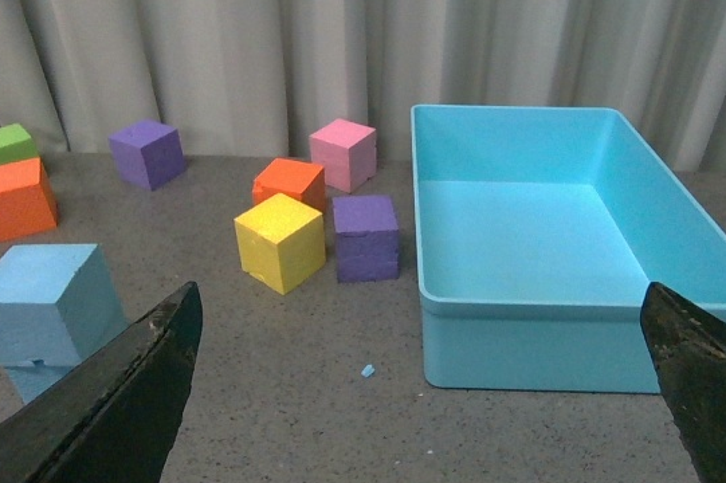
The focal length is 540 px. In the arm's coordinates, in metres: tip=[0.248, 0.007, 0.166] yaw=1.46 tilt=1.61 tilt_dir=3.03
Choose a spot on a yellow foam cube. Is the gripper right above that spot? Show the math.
Yellow foam cube: at (281, 231)
Going straight down, the gripper lands: below the picture
Gap right in the picture ≈ -0.092 m
Gap up in the picture ≈ 0.320 m
Picture right, in the arm's axes = (cos(yaw), sin(yaw)) = (cos(1.46), sin(1.46)) = (0.111, 0.994)
Picture up, in the arm's axes = (-sin(yaw), cos(yaw)) = (-0.994, 0.111)
Move = gap right × picture right + gap up × picture up = -0.092 × (0.111, 0.994) + 0.320 × (-0.994, 0.111) = (-0.328, -0.056) m
New position = tip + move = (0.248, 0.007) + (-0.328, -0.056) = (-0.080, -0.049) m
Length of the move = √((-0.328)² + (-0.056)²) = 0.333 m
Lined up (within 0.02 m)? 0.333 ≥ 0.02, so no
